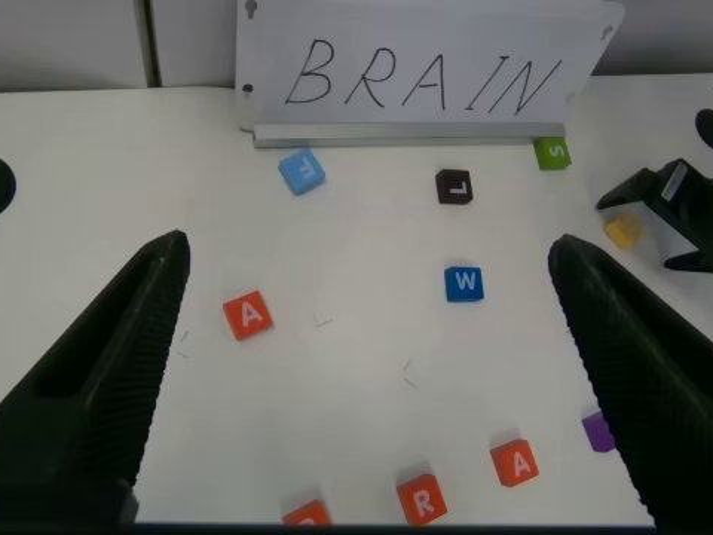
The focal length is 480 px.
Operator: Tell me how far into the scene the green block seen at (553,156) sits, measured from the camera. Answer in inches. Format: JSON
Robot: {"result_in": 19.4}
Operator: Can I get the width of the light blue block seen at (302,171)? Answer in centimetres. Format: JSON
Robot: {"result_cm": 3.3}
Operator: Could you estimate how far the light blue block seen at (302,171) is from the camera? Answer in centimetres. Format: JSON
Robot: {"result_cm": 41.6}
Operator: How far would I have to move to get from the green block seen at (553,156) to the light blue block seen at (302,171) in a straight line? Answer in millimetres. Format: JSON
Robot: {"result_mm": 268}
